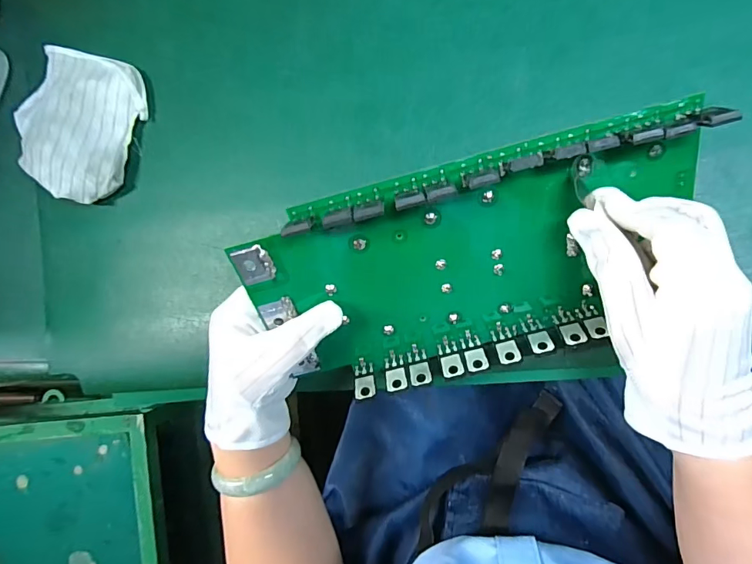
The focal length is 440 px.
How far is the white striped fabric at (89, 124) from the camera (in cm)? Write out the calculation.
Endpoints: (106, 57), (52, 196)
Actual size ≈ 12.7 cm
Size in pixels = √((106 - 52)² + (196 - 57)²) = 149 px
Distance = focal length × actual size / size in pixels = 440 × 12.7 / 149 = 37.5 cm
